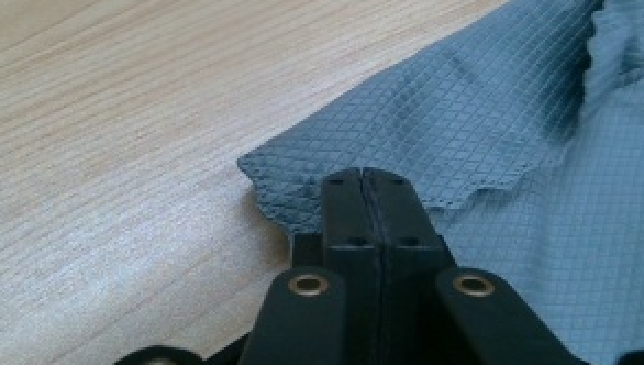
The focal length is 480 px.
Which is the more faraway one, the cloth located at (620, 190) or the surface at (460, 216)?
the cloth located at (620, 190)
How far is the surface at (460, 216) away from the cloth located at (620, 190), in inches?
about 2.4 inches
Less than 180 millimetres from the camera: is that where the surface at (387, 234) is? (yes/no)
yes
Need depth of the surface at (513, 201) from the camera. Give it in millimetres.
about 122 millimetres
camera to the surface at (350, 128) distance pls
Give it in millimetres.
about 115 millimetres
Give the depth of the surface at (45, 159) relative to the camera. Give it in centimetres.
about 12.4 centimetres
